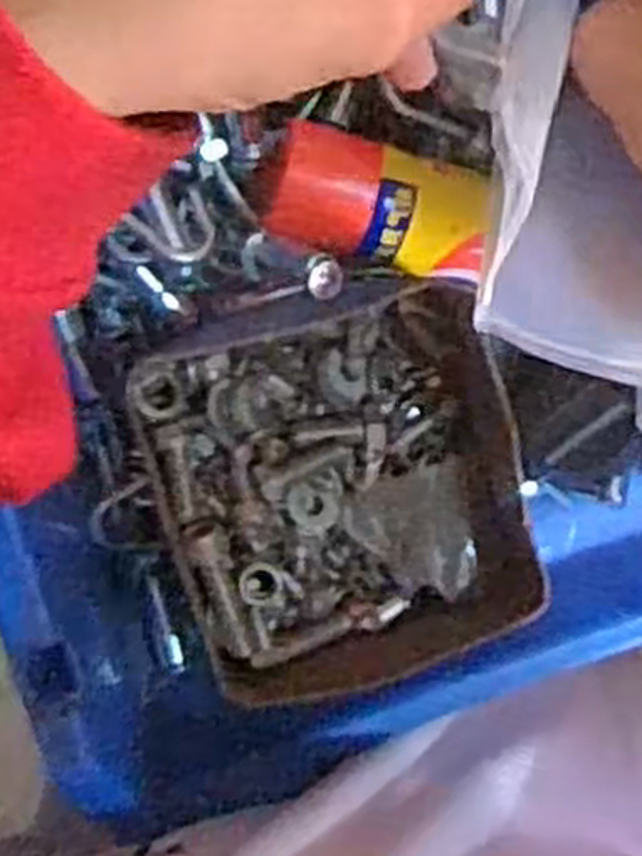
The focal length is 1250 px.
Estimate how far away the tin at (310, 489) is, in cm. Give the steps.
Endpoints: (272, 301), (393, 685)
Physical span ≈ 13.7 cm
Apparent span = √((393 - 272)² + (685 - 301)²) = 403 px
Distance from the camera = focal length × physical span / apparent span = 1250 × 13.7 / 403 = 42.5 cm
